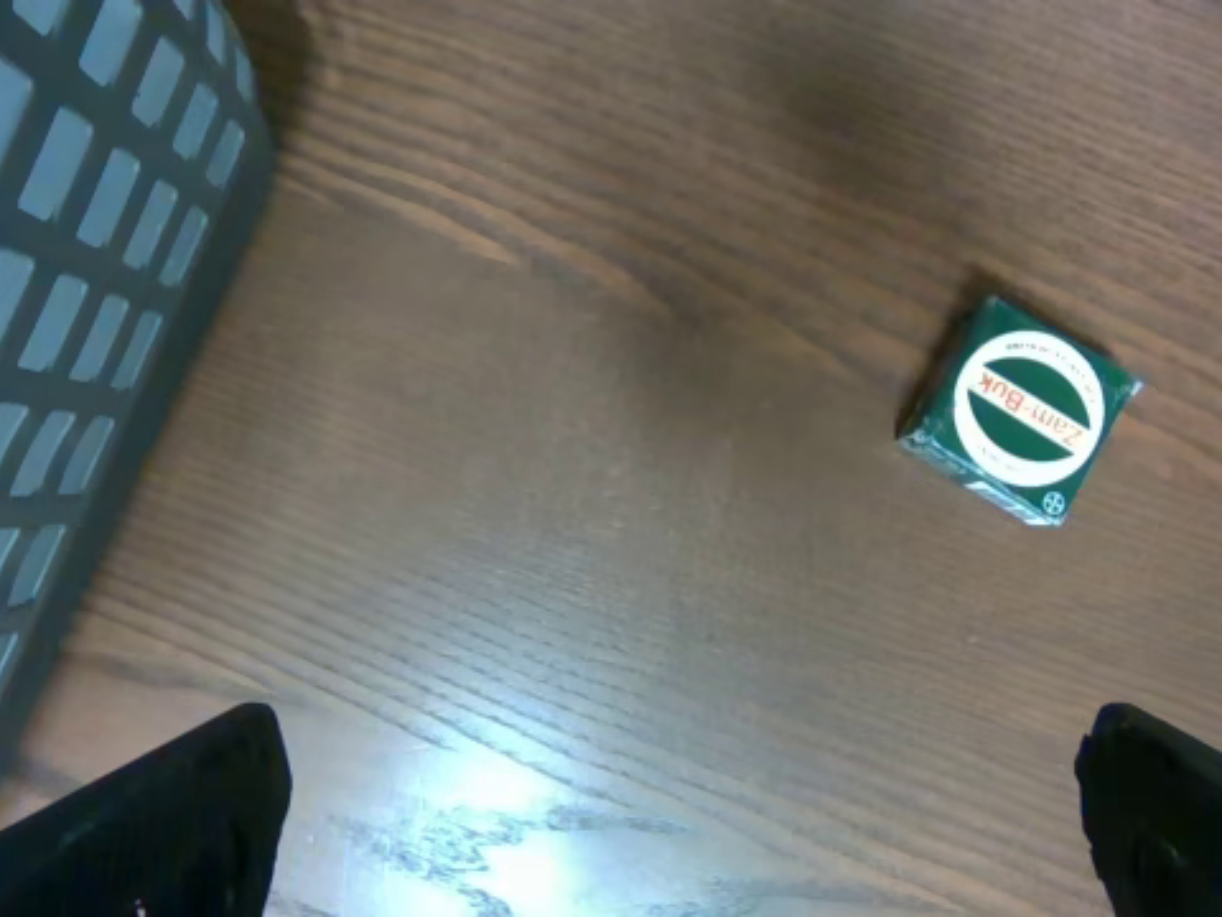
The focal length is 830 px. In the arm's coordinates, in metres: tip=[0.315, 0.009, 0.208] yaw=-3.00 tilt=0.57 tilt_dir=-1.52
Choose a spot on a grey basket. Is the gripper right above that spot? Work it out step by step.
Grey basket: pixel (67, 149)
Going straight down, the gripper lands at: (636, 612)
Offset right in the image: about -0.140 m
Offset up in the image: about 0.116 m
Image right, in the arm's axes = (cos(yaw), sin(yaw)) = (cos(-3.00), sin(-3.00)) = (-0.990, -0.141)
Image up, in the arm's axes = (-sin(yaw), cos(yaw)) = (0.141, -0.990)
Move = offset right * image right + offset up * image up = -0.140 * (-0.990, -0.141) + 0.116 * (0.141, -0.990) = (0.155, -0.095) m
New position = tip + move = (0.315, 0.009) + (0.155, -0.095) = (0.470, -0.086) m
Length of the move = sqrt(0.155^2 + (-0.095)^2) = 0.182 m
Lined up (within 0.02 m)? 0.182 >= 0.02, so no
